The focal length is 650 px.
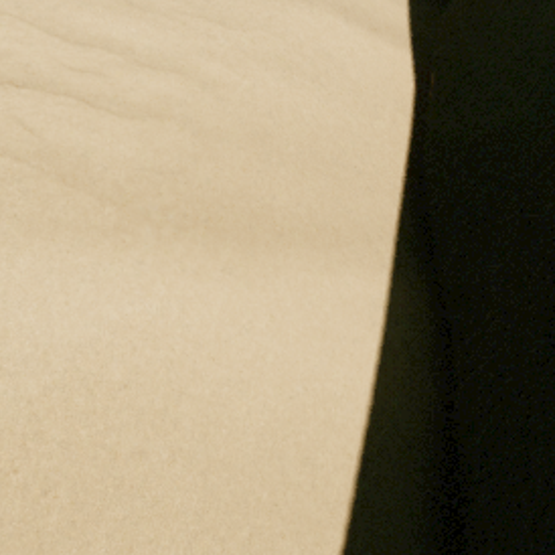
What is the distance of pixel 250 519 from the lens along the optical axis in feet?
7.42

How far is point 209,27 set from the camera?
269cm

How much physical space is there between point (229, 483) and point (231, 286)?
62 centimetres

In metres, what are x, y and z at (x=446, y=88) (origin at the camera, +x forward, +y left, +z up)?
(2.98, -0.82, 0.92)

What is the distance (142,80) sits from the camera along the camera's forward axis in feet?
7.97

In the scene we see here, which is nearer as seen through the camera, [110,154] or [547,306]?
[547,306]

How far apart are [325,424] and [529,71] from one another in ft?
5.17

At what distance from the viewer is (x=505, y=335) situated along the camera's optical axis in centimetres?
240

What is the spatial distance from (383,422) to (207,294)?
861 millimetres

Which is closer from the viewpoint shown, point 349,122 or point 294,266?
point 294,266

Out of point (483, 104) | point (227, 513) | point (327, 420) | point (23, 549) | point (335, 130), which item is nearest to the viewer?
point (23, 549)

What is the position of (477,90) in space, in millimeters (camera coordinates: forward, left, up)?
(2744, -894, 840)

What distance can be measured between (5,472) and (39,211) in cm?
74

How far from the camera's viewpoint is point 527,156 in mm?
2313

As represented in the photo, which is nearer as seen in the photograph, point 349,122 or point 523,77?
point 523,77

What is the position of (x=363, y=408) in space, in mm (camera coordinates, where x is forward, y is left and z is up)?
(2563, -330, -459)

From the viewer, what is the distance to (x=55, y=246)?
209 centimetres

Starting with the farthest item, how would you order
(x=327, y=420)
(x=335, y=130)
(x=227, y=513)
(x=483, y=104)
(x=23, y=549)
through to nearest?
1. (x=335, y=130)
2. (x=483, y=104)
3. (x=327, y=420)
4. (x=227, y=513)
5. (x=23, y=549)

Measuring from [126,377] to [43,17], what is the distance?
138 centimetres

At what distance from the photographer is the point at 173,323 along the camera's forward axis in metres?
2.21

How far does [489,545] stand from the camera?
239 centimetres

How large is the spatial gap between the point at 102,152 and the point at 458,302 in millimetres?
1603

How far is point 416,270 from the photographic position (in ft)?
9.49
